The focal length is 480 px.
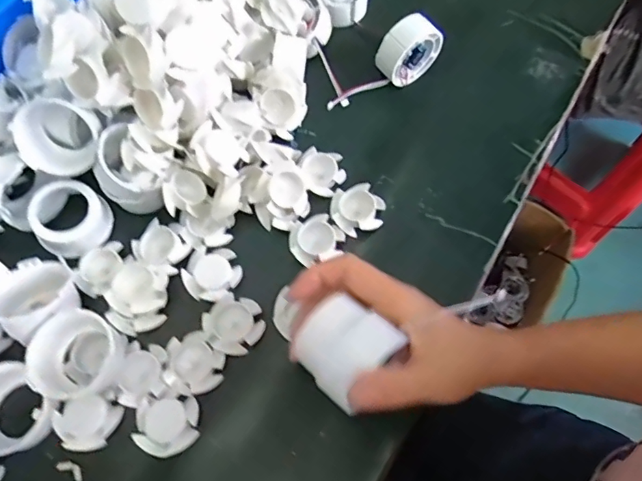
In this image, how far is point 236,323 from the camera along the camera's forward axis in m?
0.34

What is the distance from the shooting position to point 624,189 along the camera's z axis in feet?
3.35

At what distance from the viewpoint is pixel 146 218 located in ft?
1.27

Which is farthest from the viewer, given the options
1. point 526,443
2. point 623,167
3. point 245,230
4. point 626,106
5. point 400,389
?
point 623,167

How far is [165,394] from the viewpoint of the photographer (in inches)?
12.63

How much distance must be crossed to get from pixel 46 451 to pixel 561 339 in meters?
0.34

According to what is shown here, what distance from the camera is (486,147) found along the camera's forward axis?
0.49 meters

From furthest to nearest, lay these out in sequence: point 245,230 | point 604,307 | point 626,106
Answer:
point 604,307 > point 626,106 > point 245,230

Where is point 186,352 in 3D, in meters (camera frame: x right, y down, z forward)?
(-0.092, 0.076, 0.328)

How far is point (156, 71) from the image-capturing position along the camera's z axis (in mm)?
313

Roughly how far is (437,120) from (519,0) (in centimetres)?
17.3

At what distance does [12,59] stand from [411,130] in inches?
14.48

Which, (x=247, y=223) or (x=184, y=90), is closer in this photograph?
(x=184, y=90)

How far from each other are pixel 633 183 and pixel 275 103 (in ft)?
3.03

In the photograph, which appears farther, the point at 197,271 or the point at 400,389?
the point at 197,271

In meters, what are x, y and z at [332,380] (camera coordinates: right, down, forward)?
(0.006, 0.080, 0.274)

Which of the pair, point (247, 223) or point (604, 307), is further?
point (604, 307)

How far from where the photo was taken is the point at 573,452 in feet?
1.58

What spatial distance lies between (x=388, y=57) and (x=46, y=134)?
0.27 metres

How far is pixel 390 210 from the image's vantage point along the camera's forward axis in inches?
15.02

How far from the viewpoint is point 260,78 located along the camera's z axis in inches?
15.25

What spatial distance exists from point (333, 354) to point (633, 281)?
4.814ft

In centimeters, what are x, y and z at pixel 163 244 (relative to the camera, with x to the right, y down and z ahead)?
(-12.0, 0.3, 36.5)
